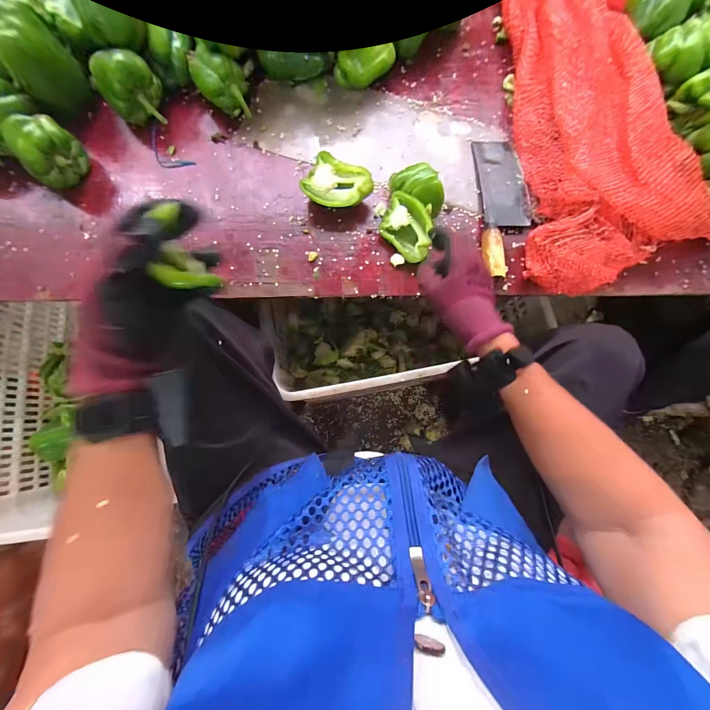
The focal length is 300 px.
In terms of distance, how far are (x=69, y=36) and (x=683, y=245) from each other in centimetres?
106.9

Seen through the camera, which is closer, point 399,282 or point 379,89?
point 399,282

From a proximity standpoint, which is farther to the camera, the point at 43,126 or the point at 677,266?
the point at 677,266

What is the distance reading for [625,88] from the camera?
48.7cm

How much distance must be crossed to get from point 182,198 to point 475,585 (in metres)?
0.624

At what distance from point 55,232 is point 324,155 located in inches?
18.37

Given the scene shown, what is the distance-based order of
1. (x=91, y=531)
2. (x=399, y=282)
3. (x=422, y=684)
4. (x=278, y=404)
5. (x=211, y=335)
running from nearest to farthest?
(x=422, y=684) < (x=91, y=531) < (x=211, y=335) < (x=278, y=404) < (x=399, y=282)

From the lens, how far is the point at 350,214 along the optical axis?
0.509 metres

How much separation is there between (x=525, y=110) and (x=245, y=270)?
21.80 inches

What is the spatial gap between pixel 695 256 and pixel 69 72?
107.6 cm

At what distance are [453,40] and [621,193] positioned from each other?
0.435 metres

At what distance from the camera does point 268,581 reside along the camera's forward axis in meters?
0.177

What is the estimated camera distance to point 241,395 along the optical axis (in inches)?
15.32

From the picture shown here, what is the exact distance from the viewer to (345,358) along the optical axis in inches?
26.32

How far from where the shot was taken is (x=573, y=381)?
35.2 centimetres

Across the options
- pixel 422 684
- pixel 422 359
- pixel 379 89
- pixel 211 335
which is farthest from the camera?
pixel 422 359

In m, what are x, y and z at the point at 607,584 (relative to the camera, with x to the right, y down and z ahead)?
(0.196, 0.179, 0.237)

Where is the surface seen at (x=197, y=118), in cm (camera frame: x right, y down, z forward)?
(-28.5, -42.7, 55.0)

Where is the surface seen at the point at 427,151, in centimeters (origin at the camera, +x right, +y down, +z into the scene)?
(12.6, -35.6, 53.2)

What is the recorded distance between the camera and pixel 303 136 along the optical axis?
1.743 ft

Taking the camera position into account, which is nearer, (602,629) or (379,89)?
(602,629)

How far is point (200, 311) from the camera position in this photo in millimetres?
379

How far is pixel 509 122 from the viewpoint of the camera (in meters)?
0.538
